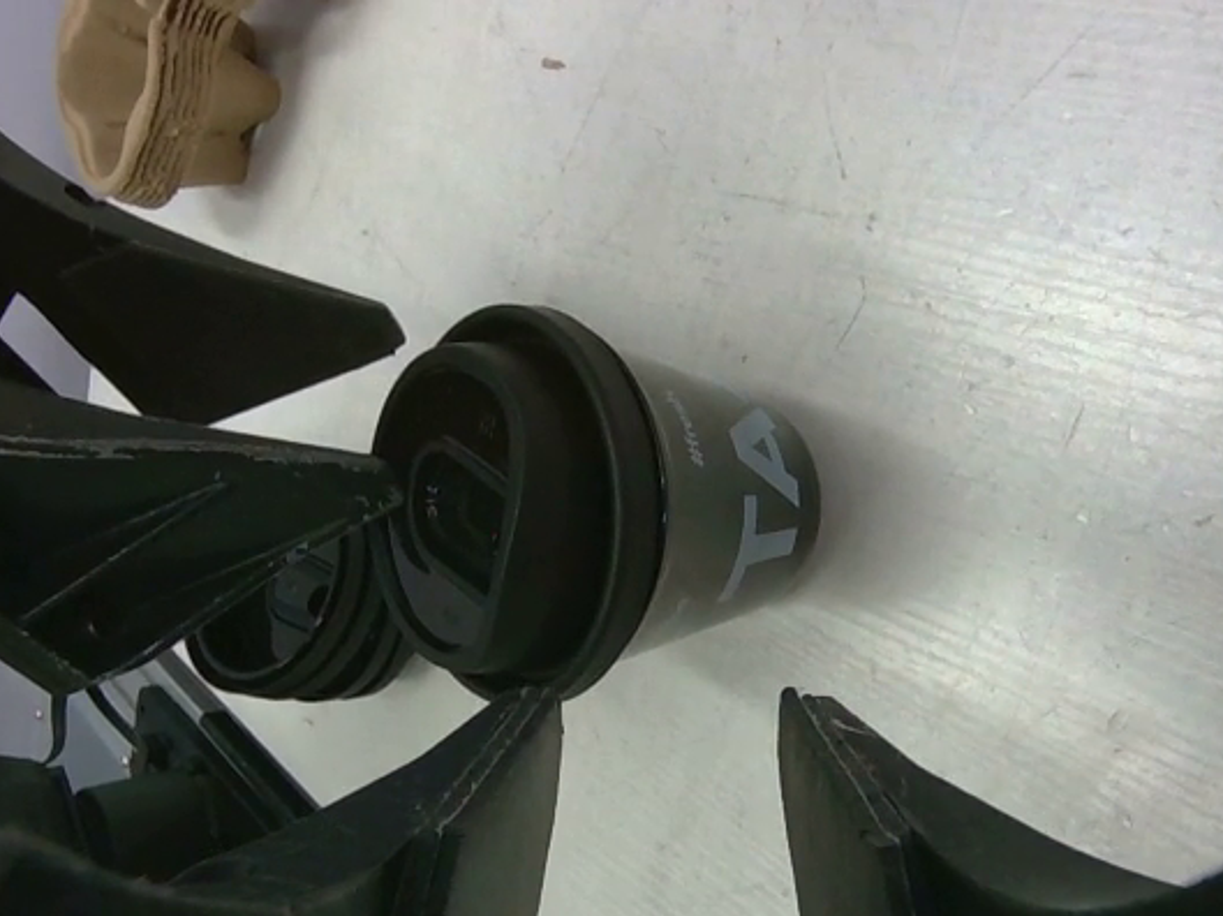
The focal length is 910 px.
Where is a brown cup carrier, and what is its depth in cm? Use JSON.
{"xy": [162, 91], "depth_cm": 38.0}
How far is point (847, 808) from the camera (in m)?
0.095
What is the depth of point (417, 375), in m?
0.195
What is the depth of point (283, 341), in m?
0.243
